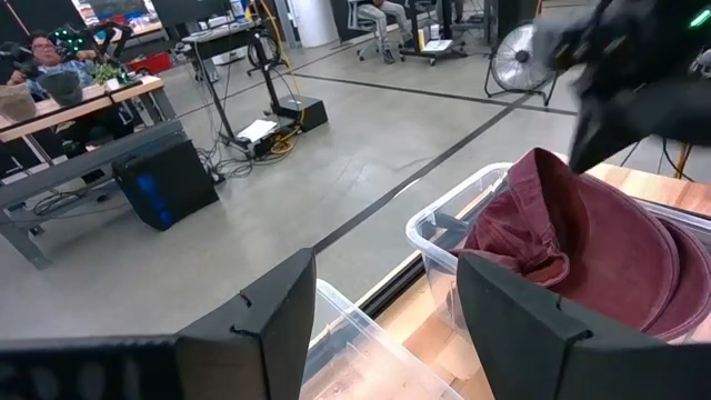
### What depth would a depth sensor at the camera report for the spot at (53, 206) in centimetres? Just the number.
260

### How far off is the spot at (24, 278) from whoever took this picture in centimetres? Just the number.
231

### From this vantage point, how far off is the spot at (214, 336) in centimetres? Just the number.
6

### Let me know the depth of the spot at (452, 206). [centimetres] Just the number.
43

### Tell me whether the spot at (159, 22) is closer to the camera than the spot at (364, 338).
no

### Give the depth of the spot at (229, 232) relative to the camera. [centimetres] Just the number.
227

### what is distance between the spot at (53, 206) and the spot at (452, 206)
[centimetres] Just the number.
319

